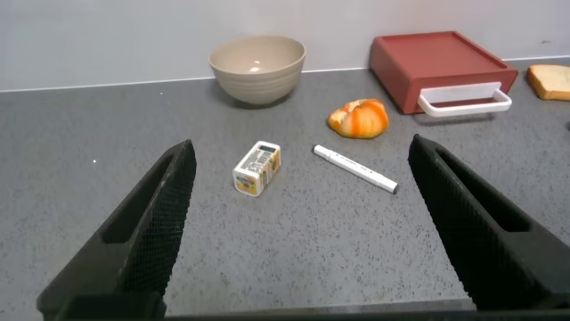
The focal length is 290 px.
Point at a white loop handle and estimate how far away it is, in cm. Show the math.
Pixel: (436, 94)
Edges: (418, 104), (506, 96)
Size in the image = sqrt((506 - 418)**2 + (104 - 96)**2) = 88 px
Real size ~ 15.5 cm
Distance from the camera = focal length * real size / size in the image = 290 * 15.5 / 88 = 51.1 cm
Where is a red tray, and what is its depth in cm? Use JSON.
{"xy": [420, 61], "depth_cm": 56.4}
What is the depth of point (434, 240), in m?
0.356
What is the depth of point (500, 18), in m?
0.651
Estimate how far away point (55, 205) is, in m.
0.429
